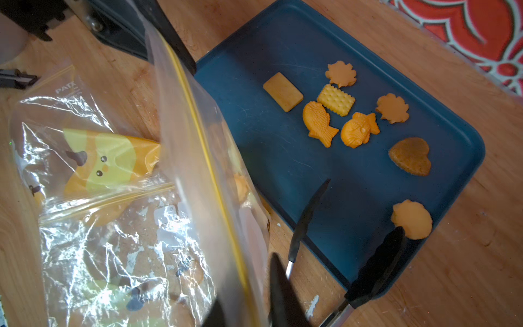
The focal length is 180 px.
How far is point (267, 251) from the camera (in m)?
0.17
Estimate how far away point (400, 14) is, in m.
0.33
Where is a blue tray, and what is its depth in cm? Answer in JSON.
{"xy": [289, 41], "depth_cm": 31.1}
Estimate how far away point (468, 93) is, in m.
0.28
